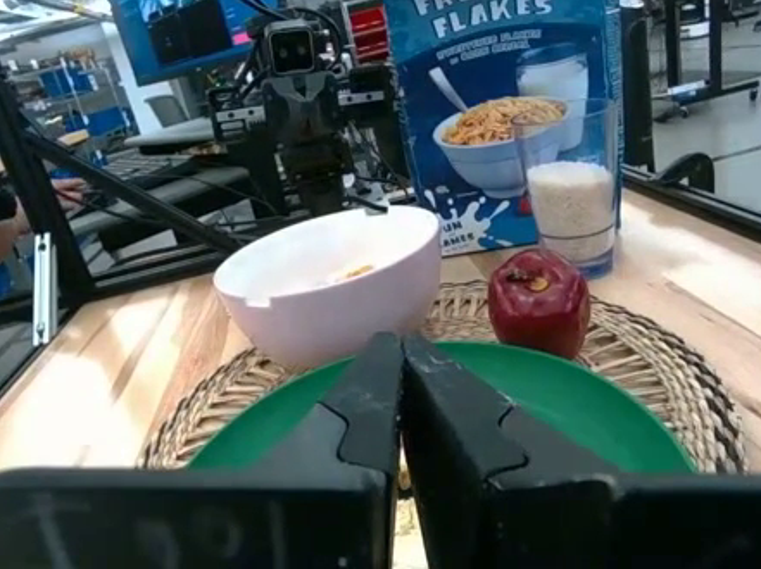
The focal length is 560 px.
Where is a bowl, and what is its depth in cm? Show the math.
Position in the image: (309, 312)
Opposite edges: (235, 321), (439, 246)
Size in pixels = √((439 − 235)² + (321 − 246)²) = 217 px
Real size ≈ 15.7 cm
Distance from the camera = focal length × real size / size in pixels = 560 × 15.7 / 217 = 40.5 cm
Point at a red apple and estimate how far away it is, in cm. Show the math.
Position in the image: (539, 300)
Opposite edges: (489, 287), (589, 312)
Size in pixels = √((589 − 489)² + (312 − 287)²) = 103 px
Real size ≈ 6.1 cm
Distance from the camera = focal length × real size / size in pixels = 560 × 6.1 / 103 = 33.2 cm
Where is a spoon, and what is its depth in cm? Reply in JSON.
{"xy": [439, 78], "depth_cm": 55.1}
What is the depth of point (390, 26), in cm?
53.7
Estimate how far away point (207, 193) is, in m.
1.080
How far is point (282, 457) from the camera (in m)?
0.061
